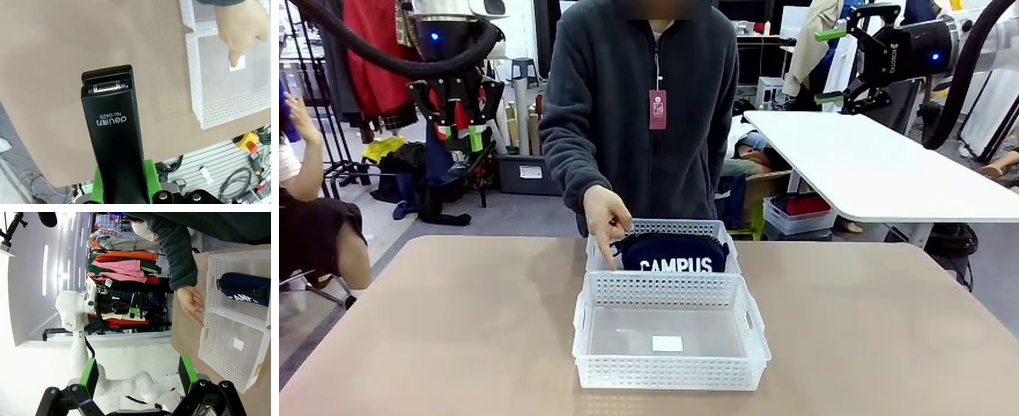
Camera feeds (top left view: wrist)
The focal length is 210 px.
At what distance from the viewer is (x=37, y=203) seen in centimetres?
173.3

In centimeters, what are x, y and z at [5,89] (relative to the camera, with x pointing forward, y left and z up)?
(40.6, 28.9, 3.3)

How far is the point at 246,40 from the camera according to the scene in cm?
28.5

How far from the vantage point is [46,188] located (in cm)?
167.7

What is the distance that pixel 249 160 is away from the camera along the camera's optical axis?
2.748 ft

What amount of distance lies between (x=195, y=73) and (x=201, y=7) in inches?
5.85

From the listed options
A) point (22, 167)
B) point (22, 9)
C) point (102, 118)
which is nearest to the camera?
point (102, 118)

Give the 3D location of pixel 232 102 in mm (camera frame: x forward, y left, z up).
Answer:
(510, -255, 2)

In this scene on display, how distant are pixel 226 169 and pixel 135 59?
69.4 centimetres

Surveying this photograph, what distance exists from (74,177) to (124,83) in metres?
0.520

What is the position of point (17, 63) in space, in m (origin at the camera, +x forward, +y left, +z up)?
(0.388, 0.246, 0.086)

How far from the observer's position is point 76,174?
544 millimetres

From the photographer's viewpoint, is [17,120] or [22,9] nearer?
[22,9]

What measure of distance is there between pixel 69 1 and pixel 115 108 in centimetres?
34.4

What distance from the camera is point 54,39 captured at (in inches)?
15.20

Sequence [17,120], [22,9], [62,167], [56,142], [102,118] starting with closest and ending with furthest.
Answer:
[102,118]
[22,9]
[17,120]
[56,142]
[62,167]

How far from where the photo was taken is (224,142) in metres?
0.775

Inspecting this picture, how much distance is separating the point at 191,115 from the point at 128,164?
439 millimetres

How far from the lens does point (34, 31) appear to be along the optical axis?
0.370 m

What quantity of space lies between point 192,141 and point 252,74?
25.4cm

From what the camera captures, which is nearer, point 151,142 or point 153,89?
point 153,89

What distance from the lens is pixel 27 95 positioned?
0.423 meters

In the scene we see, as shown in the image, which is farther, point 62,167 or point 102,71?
point 62,167
